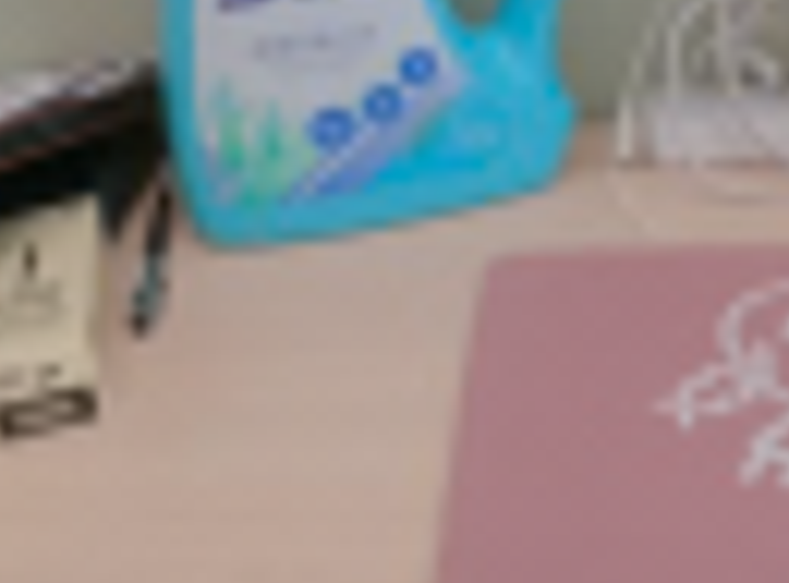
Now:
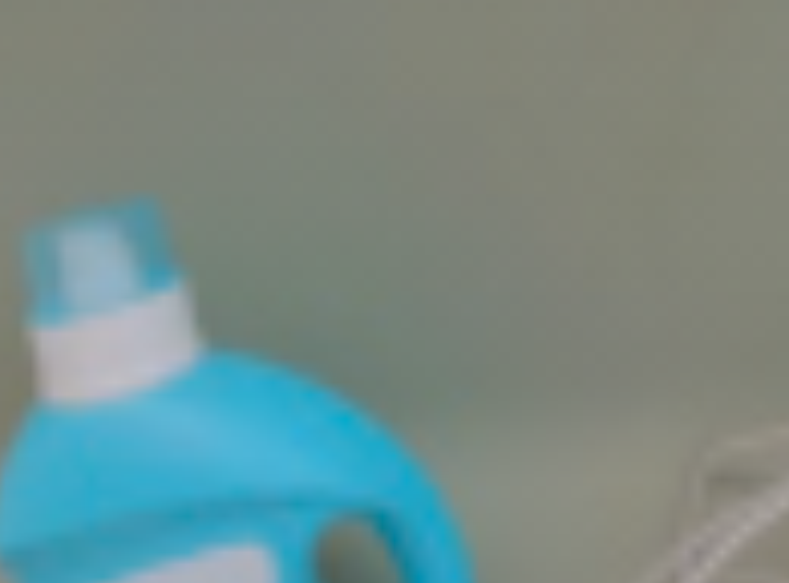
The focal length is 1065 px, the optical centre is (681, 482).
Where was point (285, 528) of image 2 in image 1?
out of view
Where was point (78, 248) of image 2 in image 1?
out of view
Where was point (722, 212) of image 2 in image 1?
out of view
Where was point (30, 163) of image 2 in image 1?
out of view
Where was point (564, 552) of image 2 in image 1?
out of view
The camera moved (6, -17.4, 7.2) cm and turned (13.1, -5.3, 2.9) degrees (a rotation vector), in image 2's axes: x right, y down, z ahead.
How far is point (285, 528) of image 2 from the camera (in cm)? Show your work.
Same point in image 1: out of view, so can't triangulate
Estimated depth: about 33.7 cm
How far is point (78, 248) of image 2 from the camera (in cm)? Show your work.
Same point in image 1: out of view, so can't triangulate
Estimated depth: about 29.5 cm
